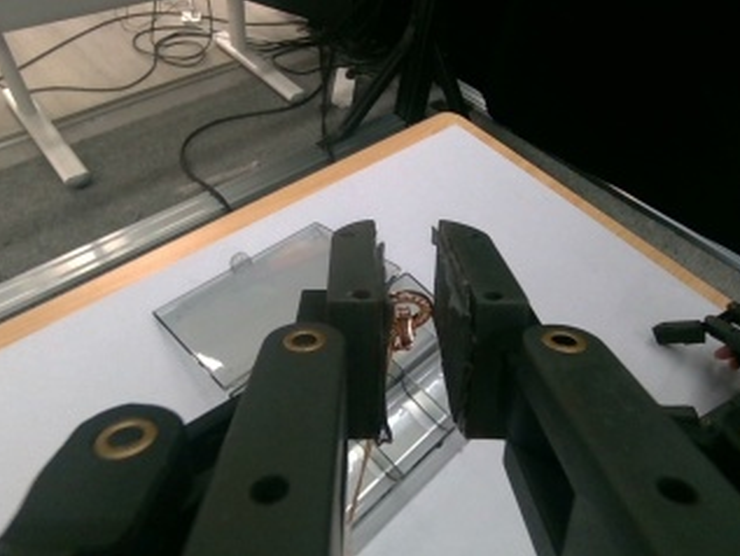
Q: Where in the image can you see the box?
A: <239, 314>
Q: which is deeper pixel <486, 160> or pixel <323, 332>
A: Pixel <486, 160> is the farther one.
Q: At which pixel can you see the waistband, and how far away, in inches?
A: I can't tell, because I don't see any waistband.
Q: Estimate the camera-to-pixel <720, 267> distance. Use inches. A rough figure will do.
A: 56 inches, roughly.
